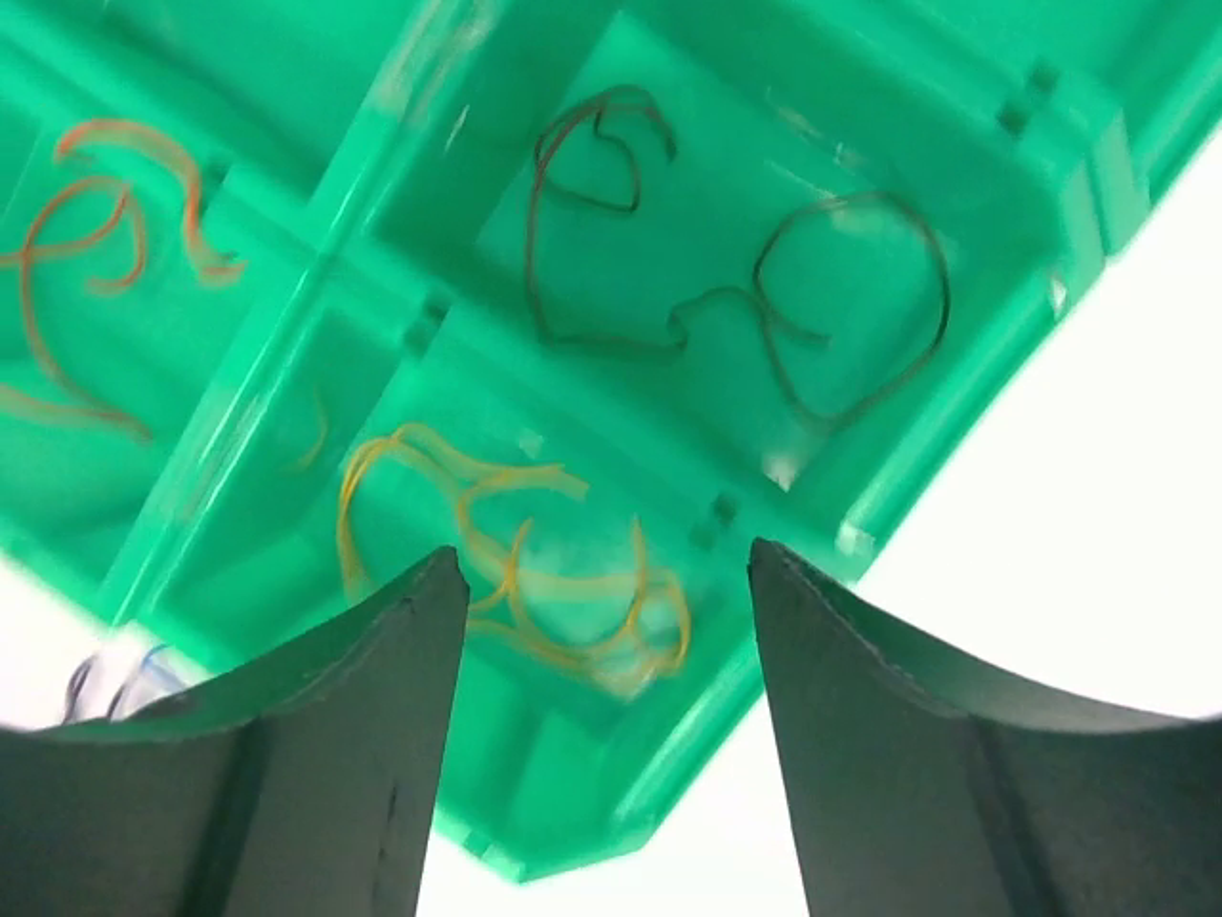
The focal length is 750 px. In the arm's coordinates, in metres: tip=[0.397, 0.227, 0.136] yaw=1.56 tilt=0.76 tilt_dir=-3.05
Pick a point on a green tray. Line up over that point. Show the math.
Green tray: pixel (1003, 142)
Spot straight below the gripper: (624, 516)
Error right in the picture ~ 0.087 m
Error up in the picture ~ 0.088 m
Picture right, in the arm's axes = (cos(yaw), sin(yaw)) = (cos(1.56), sin(1.56)) = (0.011, 1.000)
Picture up, in the arm's axes = (-sin(yaw), cos(yaw)) = (-1.000, 0.011)
Move = error right * picture right + error up * picture up = 0.087 * (0.011, 1.000) + 0.088 * (-1.000, 0.011) = (-0.087, 0.088) m
Goal = tip + move = (0.397, 0.227) + (-0.087, 0.088) = (0.310, 0.315) m
Length of the move = sqrt((-0.087)**2 + 0.088**2) = 0.124 m
Lined up before the move (within 0.02 m)? 0.124 >= 0.02, so no
